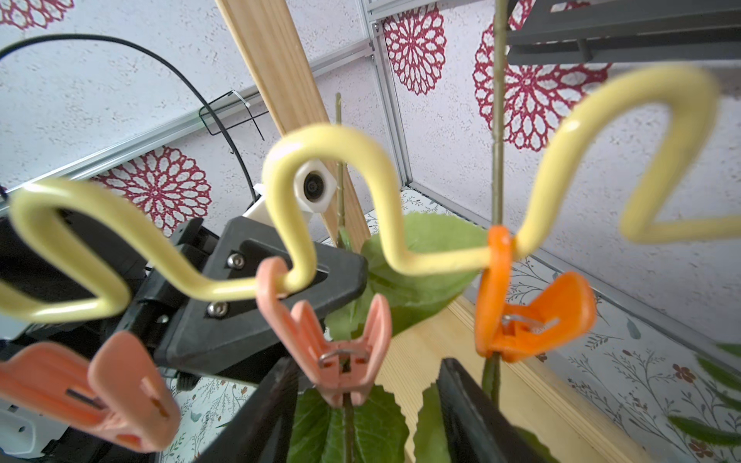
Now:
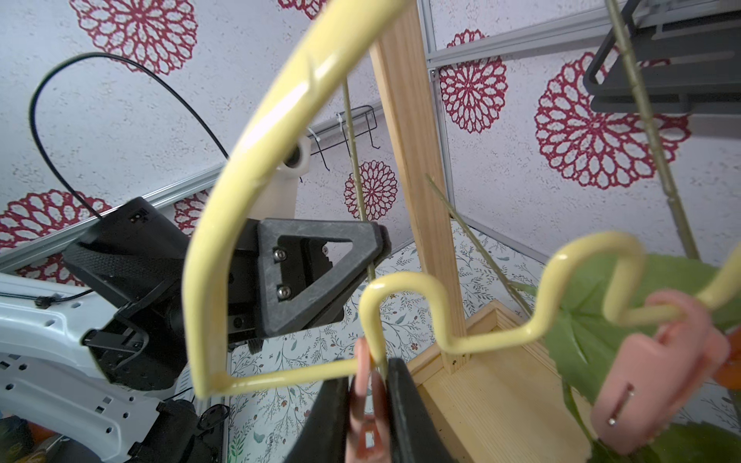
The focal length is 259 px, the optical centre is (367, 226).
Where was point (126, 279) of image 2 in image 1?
moved
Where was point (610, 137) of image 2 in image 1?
[540, 95]
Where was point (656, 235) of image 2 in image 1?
[582, 197]
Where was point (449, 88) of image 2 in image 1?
[394, 44]
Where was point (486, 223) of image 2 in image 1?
[439, 191]
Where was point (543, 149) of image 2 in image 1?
[482, 111]
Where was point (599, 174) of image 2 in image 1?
[532, 136]
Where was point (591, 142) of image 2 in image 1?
[523, 100]
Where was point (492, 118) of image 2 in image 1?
[435, 78]
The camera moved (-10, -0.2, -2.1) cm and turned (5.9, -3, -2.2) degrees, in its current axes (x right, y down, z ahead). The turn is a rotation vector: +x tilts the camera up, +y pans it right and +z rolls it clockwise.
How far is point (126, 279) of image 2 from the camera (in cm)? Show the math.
Same point in image 1: it moved, so can't triangulate
Depth ≈ 16.1 cm
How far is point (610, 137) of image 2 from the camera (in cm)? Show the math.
Same point in image 1: (540, 95)
Lens distortion: small, but non-square pixels can throw off triangulation
Depth ≈ 41.3 cm
